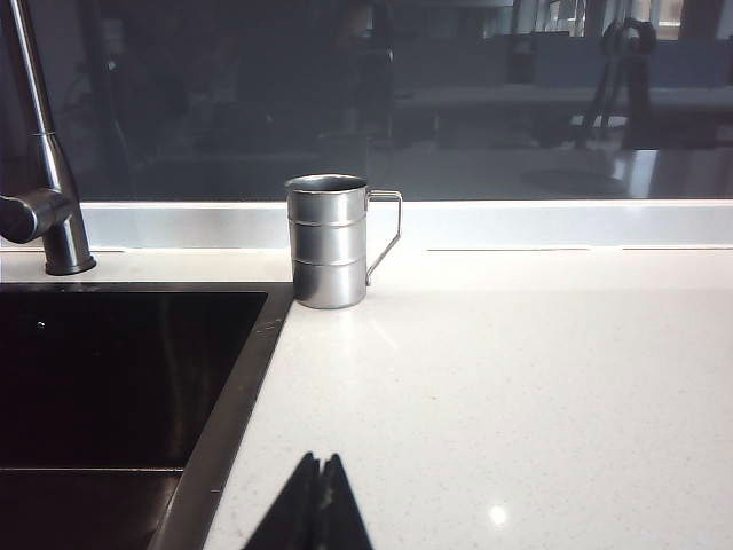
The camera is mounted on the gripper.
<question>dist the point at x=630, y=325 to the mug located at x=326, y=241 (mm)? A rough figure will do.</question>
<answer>~260 mm</answer>
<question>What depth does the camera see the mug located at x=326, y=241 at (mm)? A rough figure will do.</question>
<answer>~437 mm</answer>
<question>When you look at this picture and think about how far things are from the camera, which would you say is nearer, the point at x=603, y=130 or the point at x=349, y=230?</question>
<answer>The point at x=349, y=230</answer>
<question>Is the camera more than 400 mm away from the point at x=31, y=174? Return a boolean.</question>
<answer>True</answer>
